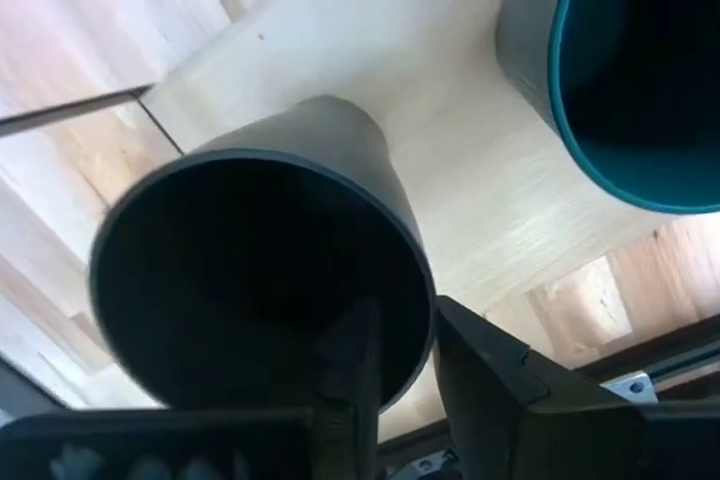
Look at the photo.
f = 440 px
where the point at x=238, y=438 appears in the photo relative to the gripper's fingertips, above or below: below
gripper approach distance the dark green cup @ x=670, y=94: 6.2 cm
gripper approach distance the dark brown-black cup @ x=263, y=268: 5.5 cm
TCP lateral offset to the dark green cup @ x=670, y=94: right: 9.3 cm
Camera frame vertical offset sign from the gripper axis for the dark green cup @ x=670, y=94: up
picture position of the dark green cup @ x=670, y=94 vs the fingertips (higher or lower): higher
